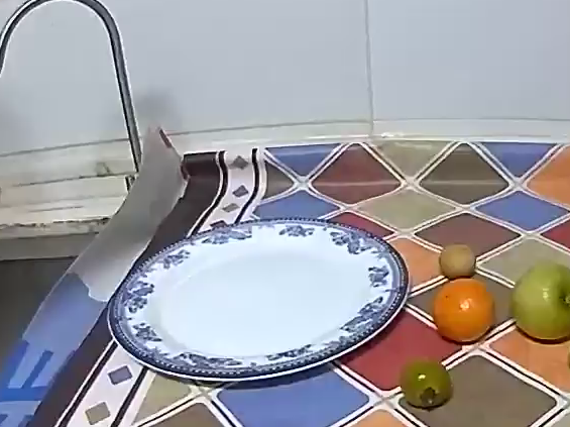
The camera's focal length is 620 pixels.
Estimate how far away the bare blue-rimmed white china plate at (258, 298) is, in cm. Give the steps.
Physical size ≈ 21.9 cm
Edge pixels: (109, 325), (407, 273)
Apparent size = √((407 - 109)² + (325 - 273)²) = 303 px
Distance = focal length · physical size / apparent size = 620 · 21.9 / 303 = 44.8 cm
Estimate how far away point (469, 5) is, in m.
0.555
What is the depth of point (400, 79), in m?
0.599
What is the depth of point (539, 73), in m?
0.587
